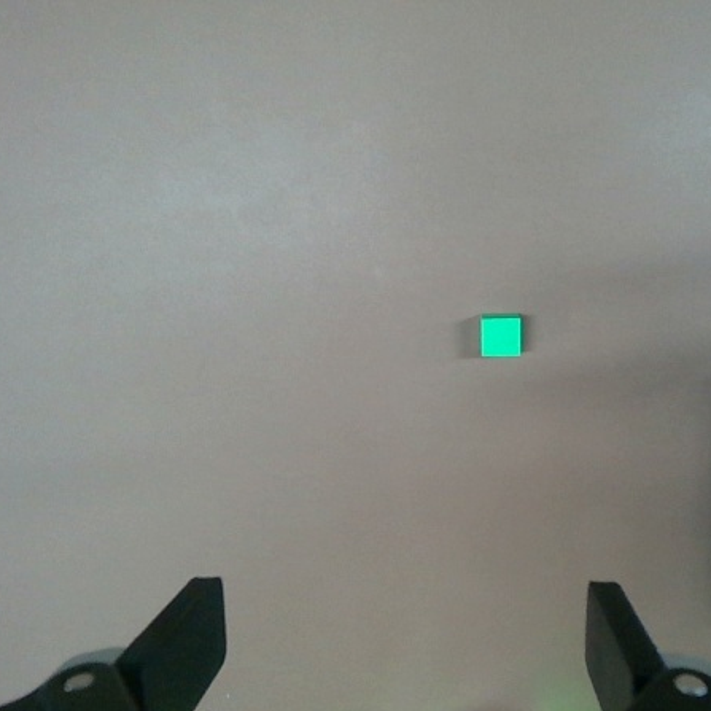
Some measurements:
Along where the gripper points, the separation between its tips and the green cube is 41 centimeters.
